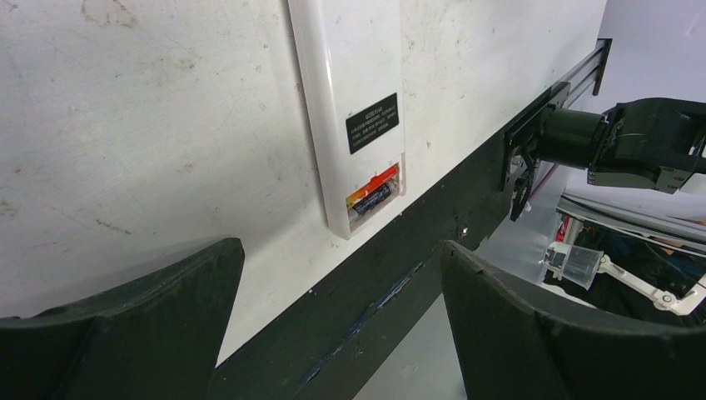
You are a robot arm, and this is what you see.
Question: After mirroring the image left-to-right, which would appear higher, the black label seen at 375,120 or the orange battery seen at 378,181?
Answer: the black label

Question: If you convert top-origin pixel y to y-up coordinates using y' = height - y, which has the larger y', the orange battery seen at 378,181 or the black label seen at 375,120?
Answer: the black label

